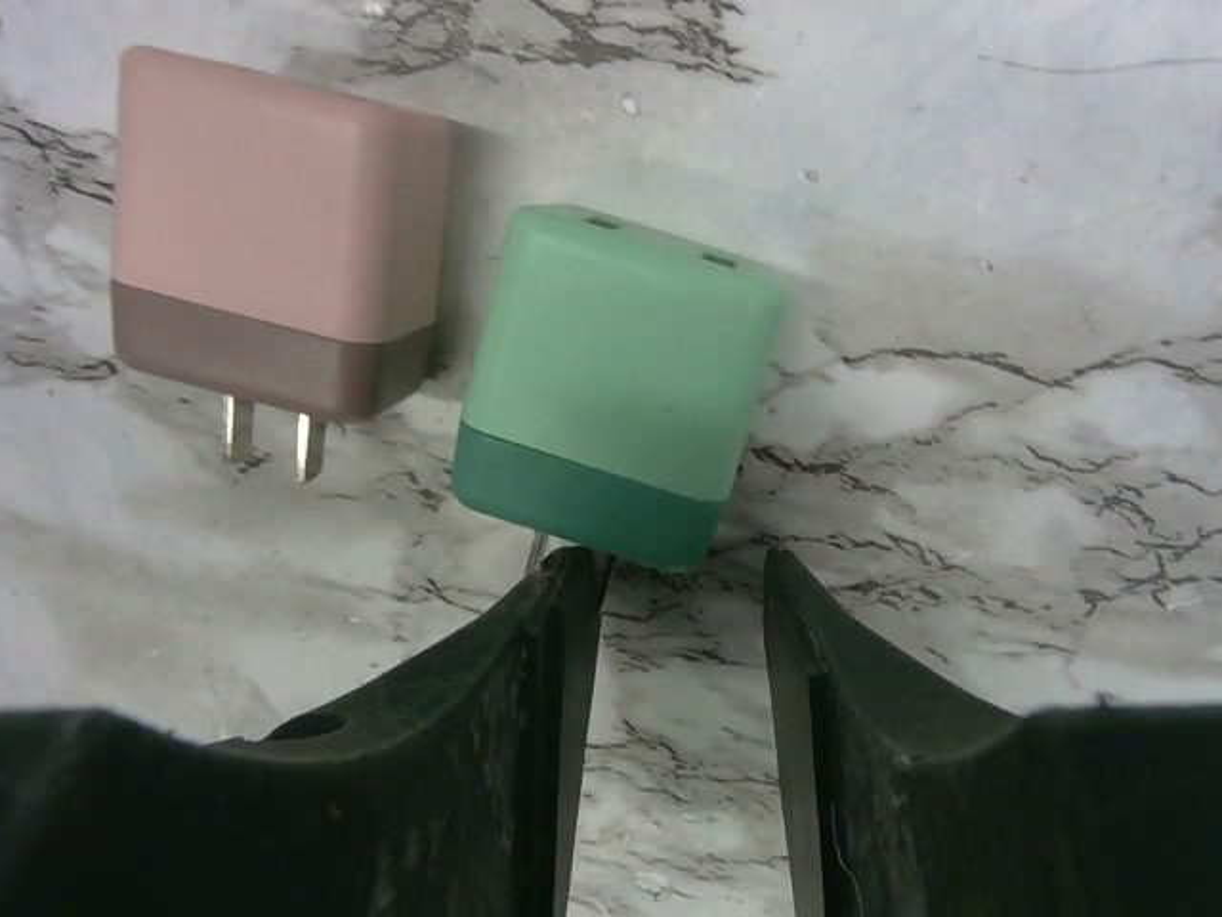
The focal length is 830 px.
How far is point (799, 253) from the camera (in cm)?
13.3
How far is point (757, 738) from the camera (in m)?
0.166
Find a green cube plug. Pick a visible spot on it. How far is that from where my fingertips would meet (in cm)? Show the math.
Where the fingertips would meet: at (678, 569), depth ≈ 14.9 cm
Green cube plug: at (632, 325), depth ≈ 11.3 cm
Forward = object depth − fingertip depth = 11.3 − 14.9 = -3.6 cm
Right of the fingertips ≈ -0.5 cm
Down from the fingertips ≈ -3.8 cm
Distance = √(forward² + right² + down²) = √((-3.6)² + (-0.5)² + (-3.8)²) = 5.3 cm
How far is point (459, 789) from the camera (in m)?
0.069
